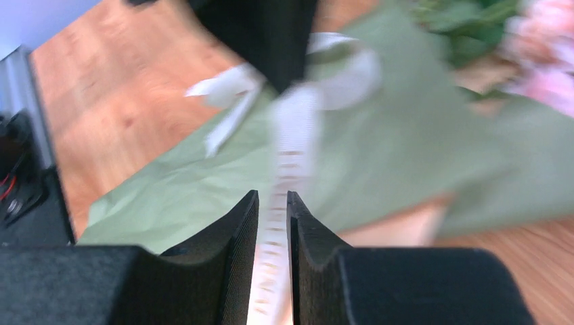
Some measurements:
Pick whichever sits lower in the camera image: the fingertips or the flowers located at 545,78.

the fingertips

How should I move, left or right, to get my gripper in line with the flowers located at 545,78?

right

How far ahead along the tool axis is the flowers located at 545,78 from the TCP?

9.2 centimetres

